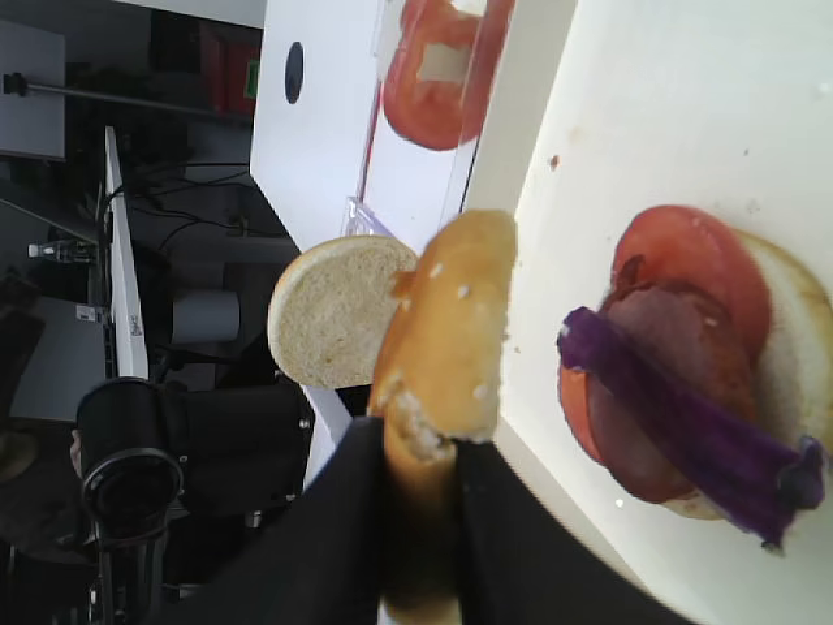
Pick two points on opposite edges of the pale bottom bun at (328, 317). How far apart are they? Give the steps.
Real size ~ 8.7 cm
Edges: (304, 383), (360, 235)
Apparent size = sqrt((360 - 304)**2 + (383 - 235)**2) = 158 px
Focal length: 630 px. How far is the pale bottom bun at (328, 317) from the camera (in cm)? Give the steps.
Depth = focal length * real size / apparent size = 630 * 8.7 / 158 = 34.7 cm
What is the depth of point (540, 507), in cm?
8.6
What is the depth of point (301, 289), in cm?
32.1
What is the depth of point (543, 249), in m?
0.280
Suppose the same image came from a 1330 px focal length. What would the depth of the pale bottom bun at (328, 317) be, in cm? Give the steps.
Depth = focal length * real size / apparent size = 1330 * 8.7 / 158 = 73.2 cm
